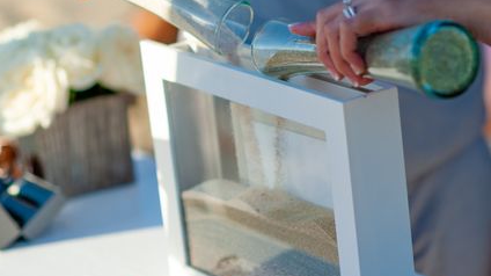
Which is farther away in this picture, the wooden planter box at (86, 145) or the green glass bottle at (381, 56)?
Answer: wooden planter box
How do the spot at (82, 209) and the spot at (430, 40) compare, which is closer to the camera?
Answer: spot at (430, 40)
The spot at (367, 241) — depth? I need it in meters. Just the number.
Answer: 1.27
How far off is the wooden planter box at (86, 145) from the spot at (190, 106)? I need it in meters. Just the number.
Answer: 0.41
